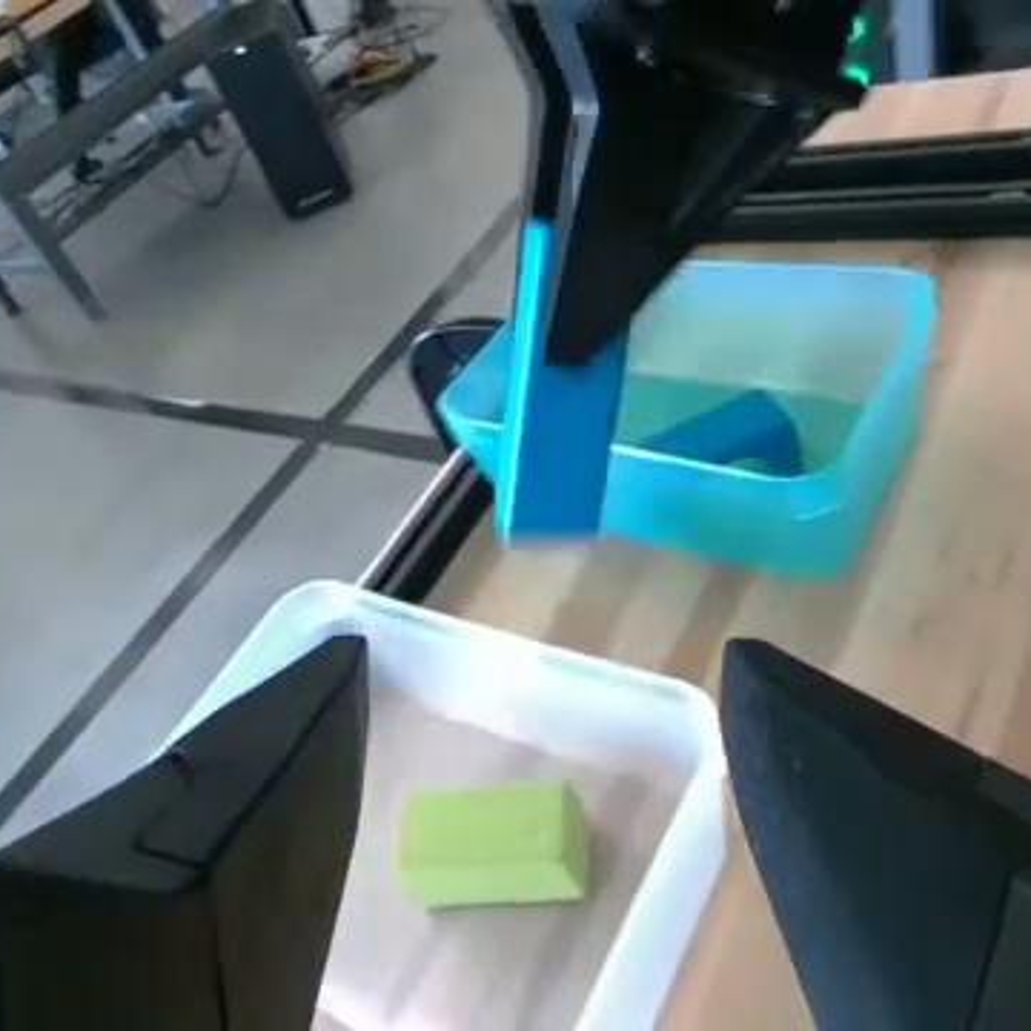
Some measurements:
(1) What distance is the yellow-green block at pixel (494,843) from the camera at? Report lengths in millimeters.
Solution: 306mm
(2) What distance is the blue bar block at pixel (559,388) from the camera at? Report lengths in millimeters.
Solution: 191mm
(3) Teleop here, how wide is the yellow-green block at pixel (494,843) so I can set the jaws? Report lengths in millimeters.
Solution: 39mm
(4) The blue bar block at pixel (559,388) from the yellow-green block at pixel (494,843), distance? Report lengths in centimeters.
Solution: 17.6cm
